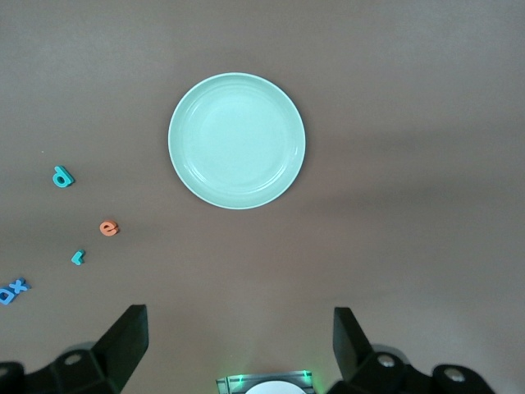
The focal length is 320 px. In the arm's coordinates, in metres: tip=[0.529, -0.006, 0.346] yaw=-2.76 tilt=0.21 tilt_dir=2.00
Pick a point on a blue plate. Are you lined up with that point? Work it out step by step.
Blue plate: at (235, 135)
Going straight down, the gripper lands at: (252, 165)
Offset right in the picture ≈ -0.024 m
Offset up in the picture ≈ 0.046 m
Picture right, in the arm's axes = (cos(yaw), sin(yaw)) = (cos(-2.76), sin(-2.76)) = (-0.928, -0.372)
Picture up, in the arm's axes = (-sin(yaw), cos(yaw)) = (0.372, -0.928)
Move = offset right * picture right + offset up * picture up = -0.024 * (-0.928, -0.372) + 0.046 * (0.372, -0.928) = (0.039, -0.034) m
Goal = tip + move = (0.529, -0.006) + (0.039, -0.034) = (0.568, -0.040) m
Distance to move = sqrt(0.039^2 + (-0.034)^2) = 0.052 m
Lined up (within 0.02 m)? 0.052 >= 0.02, so no
